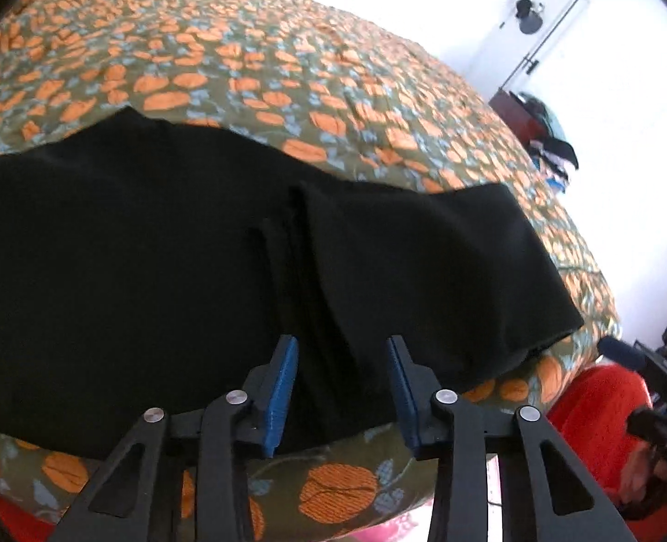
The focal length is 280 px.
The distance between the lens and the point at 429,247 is 18.4 cm.
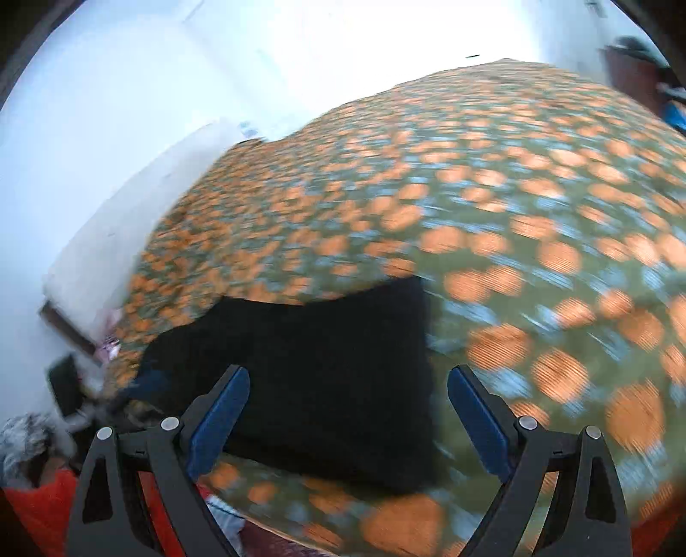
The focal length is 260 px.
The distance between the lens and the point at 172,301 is 71.0 cm.
